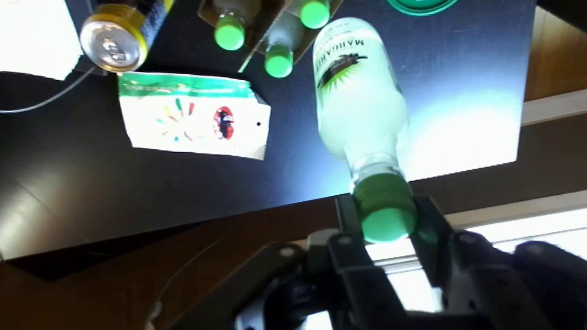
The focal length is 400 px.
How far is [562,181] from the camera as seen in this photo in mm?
1273

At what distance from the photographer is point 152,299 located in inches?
56.81

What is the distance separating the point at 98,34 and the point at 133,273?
1.350 metres

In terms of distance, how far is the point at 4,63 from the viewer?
46.6 centimetres

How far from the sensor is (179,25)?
0.532 metres

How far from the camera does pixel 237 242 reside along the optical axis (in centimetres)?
151.0

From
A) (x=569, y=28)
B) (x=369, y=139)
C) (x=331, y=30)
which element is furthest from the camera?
(x=569, y=28)

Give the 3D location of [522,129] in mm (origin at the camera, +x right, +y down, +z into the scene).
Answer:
(854, -133, 1461)

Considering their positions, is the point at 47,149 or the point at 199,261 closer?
the point at 47,149

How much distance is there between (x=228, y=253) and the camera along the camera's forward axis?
148.6 centimetres

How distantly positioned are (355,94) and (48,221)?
0.831 meters

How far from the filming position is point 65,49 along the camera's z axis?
0.481m

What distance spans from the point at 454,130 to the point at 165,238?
4.252 feet

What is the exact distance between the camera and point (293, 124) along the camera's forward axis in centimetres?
64.7

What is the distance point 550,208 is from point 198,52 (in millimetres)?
1184

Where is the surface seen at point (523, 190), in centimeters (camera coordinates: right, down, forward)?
(76.6, 8.5, 129.6)

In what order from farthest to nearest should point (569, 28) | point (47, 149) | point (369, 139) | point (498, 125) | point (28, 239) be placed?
point (569, 28) → point (28, 239) → point (47, 149) → point (498, 125) → point (369, 139)

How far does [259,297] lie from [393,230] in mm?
75

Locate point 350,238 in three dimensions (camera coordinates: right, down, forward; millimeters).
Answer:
(18, 24, 127)

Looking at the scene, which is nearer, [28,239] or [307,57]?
[307,57]

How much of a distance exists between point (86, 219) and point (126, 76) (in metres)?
0.391

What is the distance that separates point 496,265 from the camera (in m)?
0.103

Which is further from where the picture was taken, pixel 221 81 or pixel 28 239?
pixel 28 239
